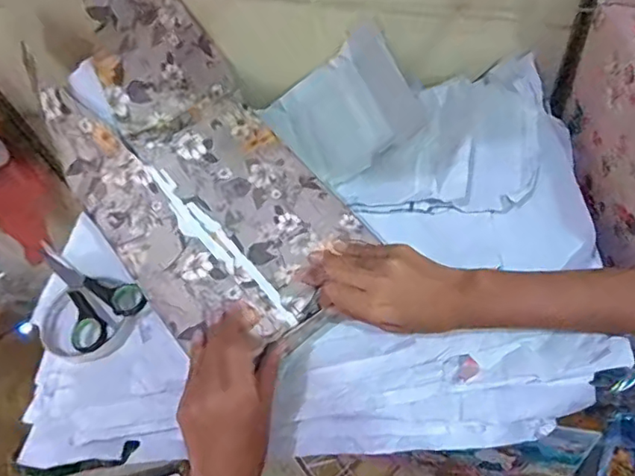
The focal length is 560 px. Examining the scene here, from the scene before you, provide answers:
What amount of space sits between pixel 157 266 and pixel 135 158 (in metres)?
0.10

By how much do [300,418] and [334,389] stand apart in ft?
0.13

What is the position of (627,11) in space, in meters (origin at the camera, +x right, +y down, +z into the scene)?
(0.248, -0.182, 0.416)

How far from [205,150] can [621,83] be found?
1.238 ft

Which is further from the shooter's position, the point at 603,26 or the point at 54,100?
the point at 54,100

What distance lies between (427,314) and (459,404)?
88 mm

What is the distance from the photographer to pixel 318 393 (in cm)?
50.1

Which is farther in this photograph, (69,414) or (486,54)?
(486,54)

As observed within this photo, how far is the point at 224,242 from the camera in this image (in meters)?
0.52

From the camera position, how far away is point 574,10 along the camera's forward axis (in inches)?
19.20

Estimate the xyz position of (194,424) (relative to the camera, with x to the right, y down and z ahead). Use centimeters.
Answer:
(-8.8, 13.8, 42.7)

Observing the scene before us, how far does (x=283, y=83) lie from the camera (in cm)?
62.0

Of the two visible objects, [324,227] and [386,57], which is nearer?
[324,227]

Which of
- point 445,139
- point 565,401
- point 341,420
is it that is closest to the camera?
point 565,401

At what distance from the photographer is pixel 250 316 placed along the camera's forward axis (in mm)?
484

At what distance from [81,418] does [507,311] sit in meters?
0.38

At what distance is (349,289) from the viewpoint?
447 millimetres

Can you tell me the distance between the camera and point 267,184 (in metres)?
0.54

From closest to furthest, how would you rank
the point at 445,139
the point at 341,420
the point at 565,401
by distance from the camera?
the point at 565,401 < the point at 341,420 < the point at 445,139

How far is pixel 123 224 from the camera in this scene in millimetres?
536

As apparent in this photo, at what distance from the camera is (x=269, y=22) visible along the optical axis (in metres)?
0.58

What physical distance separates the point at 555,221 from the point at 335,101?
262 millimetres

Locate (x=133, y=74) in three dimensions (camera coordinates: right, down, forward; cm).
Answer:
(-16.8, -15.4, 56.1)
